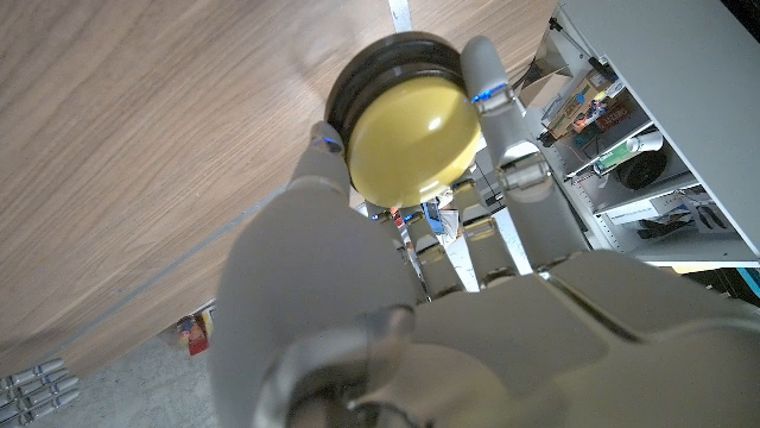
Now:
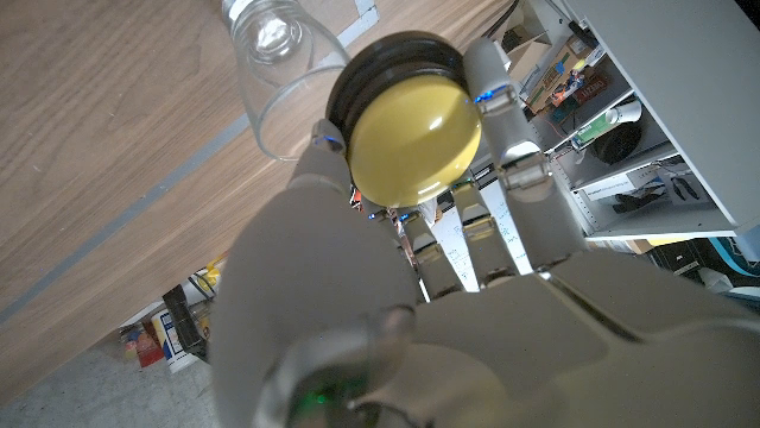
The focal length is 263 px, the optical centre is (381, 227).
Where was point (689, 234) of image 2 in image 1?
[715, 263]
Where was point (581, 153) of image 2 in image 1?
[604, 178]
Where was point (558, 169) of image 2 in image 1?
[581, 192]
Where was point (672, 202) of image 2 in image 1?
[699, 230]
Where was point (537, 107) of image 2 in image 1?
[559, 133]
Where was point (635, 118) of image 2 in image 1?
[657, 147]
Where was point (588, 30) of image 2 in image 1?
[607, 65]
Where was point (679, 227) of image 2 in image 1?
[705, 256]
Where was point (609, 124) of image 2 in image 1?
[631, 152]
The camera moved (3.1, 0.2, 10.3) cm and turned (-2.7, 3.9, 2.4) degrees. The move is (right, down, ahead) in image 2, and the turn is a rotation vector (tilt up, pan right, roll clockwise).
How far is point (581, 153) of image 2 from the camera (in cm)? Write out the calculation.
In image 1: (604, 178)
Lens distortion: small
Without the rotation = (604, 178) rotated by (2.7, -3.9, -2.4) degrees = (575, 159)
Parallax in x = 575 - 581 = -6 px, too small to triangulate
Depth ≈ 183.3 cm
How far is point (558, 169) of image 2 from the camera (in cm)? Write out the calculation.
In image 1: (581, 192)
Lens distortion: small
Without the rotation = (581, 192) rotated by (2.7, -3.9, -2.4) degrees = (554, 174)
Parallax in y = 174 - 169 = 5 px, too small to triangulate
Depth ≈ 190.2 cm
